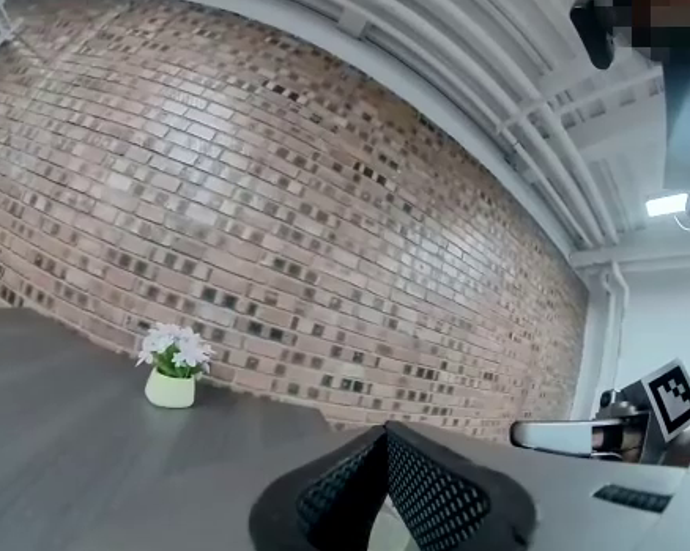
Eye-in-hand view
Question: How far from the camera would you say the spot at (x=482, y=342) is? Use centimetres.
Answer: It's about 121.1 centimetres away.

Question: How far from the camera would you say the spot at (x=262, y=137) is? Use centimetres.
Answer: It's about 90.3 centimetres away.

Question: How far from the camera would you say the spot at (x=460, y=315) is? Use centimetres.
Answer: It's about 116.1 centimetres away.

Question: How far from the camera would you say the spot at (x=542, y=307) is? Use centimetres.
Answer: It's about 151.6 centimetres away.

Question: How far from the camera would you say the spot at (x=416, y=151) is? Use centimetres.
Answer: It's about 117.7 centimetres away.

